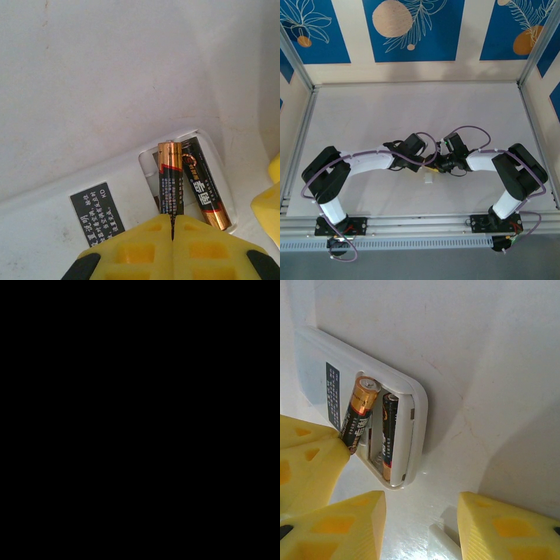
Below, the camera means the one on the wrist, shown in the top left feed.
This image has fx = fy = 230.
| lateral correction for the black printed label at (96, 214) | left |
